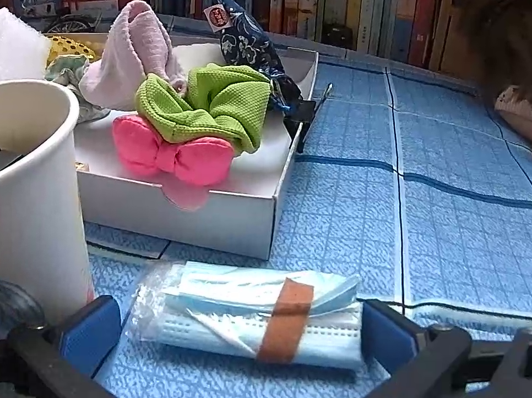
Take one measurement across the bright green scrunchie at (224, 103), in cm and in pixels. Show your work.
Actual size ≈ 6.9 cm
Opposite edges: (136, 93), (265, 113)
Apparent size = √((265 - 136)² + (113 - 93)²) = 131 px
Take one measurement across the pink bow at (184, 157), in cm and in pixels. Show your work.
Actual size ≈ 6.3 cm
Opposite edges: (112, 137), (229, 170)
Apparent size = √((229 - 112)² + (170 - 137)²) = 122 px
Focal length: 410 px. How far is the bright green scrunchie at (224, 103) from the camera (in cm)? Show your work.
Depth = focal length × actual size / apparent size = 410 × 6.9 / 131 = 21.6 cm
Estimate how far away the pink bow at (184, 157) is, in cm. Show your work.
Depth = focal length × actual size / apparent size = 410 × 6.3 / 122 = 21.2 cm
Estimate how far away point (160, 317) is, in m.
0.13
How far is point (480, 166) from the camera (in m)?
0.27
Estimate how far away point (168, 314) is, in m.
0.13
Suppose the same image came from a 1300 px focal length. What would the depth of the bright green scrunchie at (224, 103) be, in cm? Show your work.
Depth = focal length × actual size / apparent size = 1300 × 6.9 / 131 = 68.5 cm
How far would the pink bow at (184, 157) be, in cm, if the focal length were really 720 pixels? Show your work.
Depth = focal length × actual size / apparent size = 720 × 6.3 / 122 = 37.2 cm
